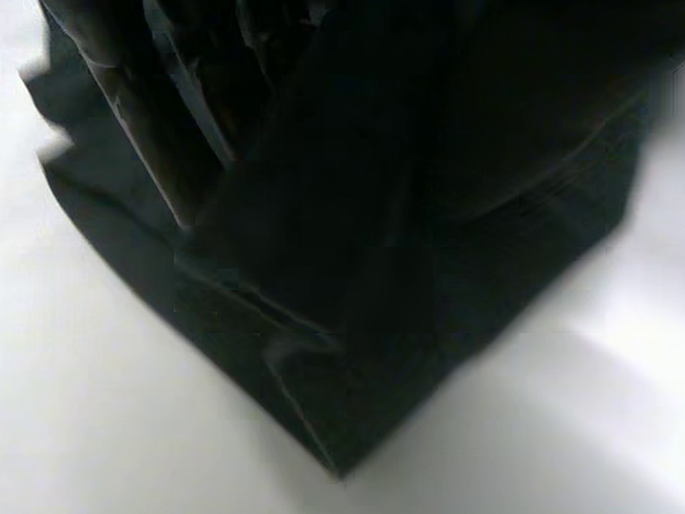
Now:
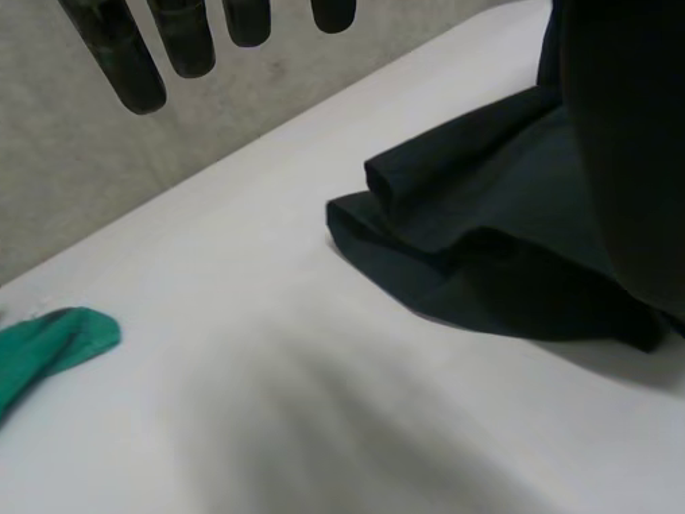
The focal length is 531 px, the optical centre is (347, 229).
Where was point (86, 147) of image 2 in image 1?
out of view
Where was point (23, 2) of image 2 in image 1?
out of view
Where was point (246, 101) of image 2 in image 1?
out of view
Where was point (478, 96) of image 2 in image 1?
out of view
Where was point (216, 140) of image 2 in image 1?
out of view
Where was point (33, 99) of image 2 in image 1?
out of view
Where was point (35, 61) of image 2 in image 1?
out of view
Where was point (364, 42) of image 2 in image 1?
out of view
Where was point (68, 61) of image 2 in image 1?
out of view
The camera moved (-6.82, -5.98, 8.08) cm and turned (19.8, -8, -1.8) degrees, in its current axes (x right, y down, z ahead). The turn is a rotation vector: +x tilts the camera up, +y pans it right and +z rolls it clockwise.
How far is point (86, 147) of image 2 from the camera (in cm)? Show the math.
In image 1: out of view, so can't triangulate
Depth ≈ 63.5 cm
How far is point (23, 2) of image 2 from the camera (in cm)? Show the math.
In image 1: out of view, so can't triangulate
Depth ≈ 57.2 cm
